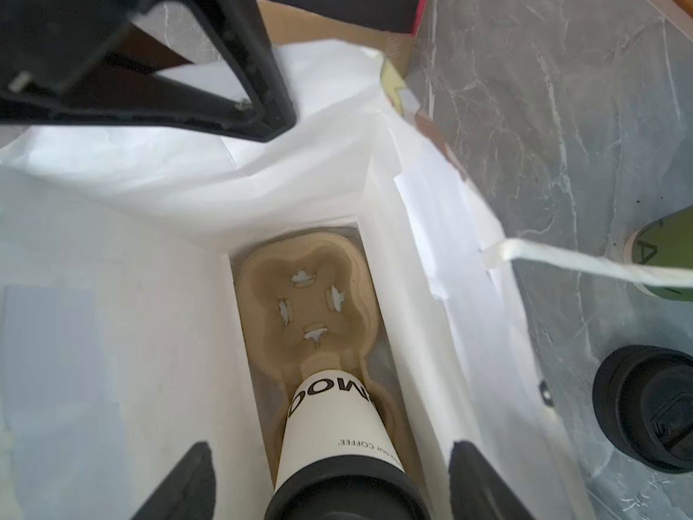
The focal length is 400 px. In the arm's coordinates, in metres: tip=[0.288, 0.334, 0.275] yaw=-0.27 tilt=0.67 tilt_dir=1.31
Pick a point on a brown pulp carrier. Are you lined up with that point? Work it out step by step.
Brown pulp carrier: at (306, 302)
Spot straight below the gripper: (335, 373)
Offset right in the picture ≈ -0.024 m
Offset up in the picture ≈ 0.050 m
Picture right, in the arm's axes = (cos(yaw), sin(yaw)) = (cos(-0.27), sin(-0.27)) = (0.964, -0.267)
Picture up, in the arm's axes = (-sin(yaw), cos(yaw)) = (0.267, 0.964)
Move = offset right × picture right + offset up × picture up = -0.024 × (0.964, -0.267) + 0.050 × (0.267, 0.964) = (-0.010, 0.055) m
Target = tip + move = (0.288, 0.334) + (-0.010, 0.055) = (0.278, 0.389) m
Length of the move = √((-0.010)² + 0.055²) = 0.056 m
Lined up (within 0.02 m)? 0.056 ≥ 0.02, so no
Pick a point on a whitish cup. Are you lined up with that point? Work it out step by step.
Whitish cup: at (343, 433)
Spot straight below the gripper: (335, 373)
Offset right in the picture ≈ 0.005 m
Offset up in the picture ≈ -0.022 m
Picture right, in the arm's axes = (cos(yaw), sin(yaw)) = (cos(-0.27), sin(-0.27)) = (0.964, -0.267)
Picture up, in the arm's axes = (-sin(yaw), cos(yaw)) = (0.267, 0.964)
Move = offset right × picture right + offset up × picture up = 0.005 × (0.964, -0.267) + (-0.022) × (0.267, 0.964) = (-0.001, -0.023) m
Target = tip + move = (0.288, 0.334) + (-0.001, -0.023) = (0.287, 0.311) m
Length of the move = √((-0.001)² + (-0.023)²) = 0.023 m
Lined up (within 0.02 m)? 0.023 ≥ 0.02, so no
